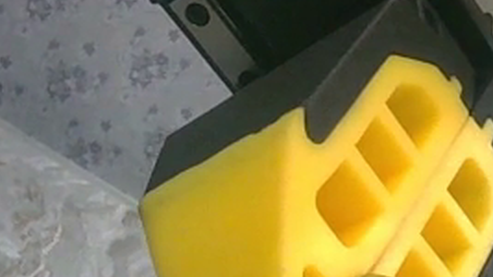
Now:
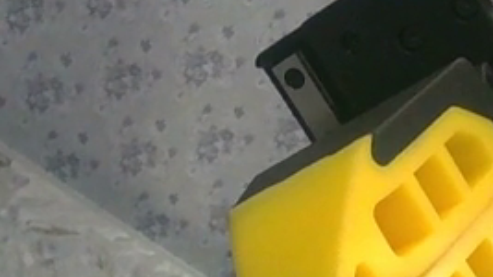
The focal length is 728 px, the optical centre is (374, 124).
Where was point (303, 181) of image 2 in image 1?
moved
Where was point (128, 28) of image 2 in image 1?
out of view
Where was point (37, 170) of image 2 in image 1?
out of view
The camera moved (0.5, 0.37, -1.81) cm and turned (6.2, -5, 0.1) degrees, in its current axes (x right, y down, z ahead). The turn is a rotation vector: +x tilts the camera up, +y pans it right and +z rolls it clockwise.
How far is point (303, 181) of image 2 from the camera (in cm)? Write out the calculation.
In image 1: it moved, so can't triangulate
Depth by eye ~ 12.5 cm
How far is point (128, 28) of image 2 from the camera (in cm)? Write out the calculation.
In image 1: out of view, so can't triangulate
Depth by eye ~ 73.2 cm
